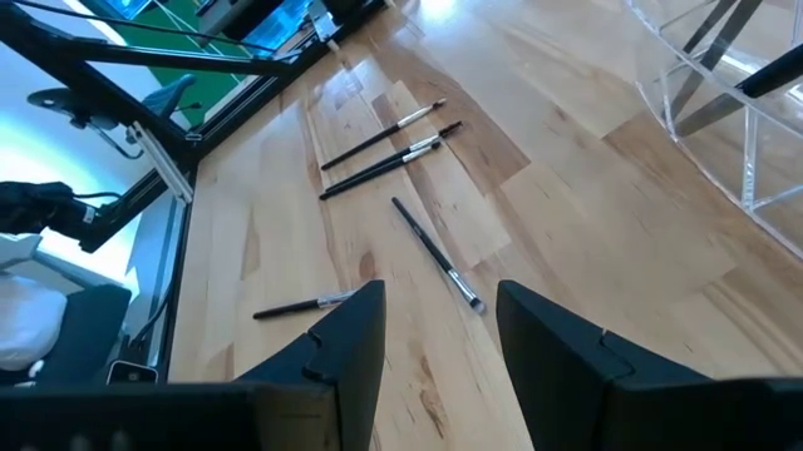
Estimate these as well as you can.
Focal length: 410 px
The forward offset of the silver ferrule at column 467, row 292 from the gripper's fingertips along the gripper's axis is 14.0 centimetres.
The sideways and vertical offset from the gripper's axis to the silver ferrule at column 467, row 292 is 2.7 centimetres right and 8.0 centimetres down.
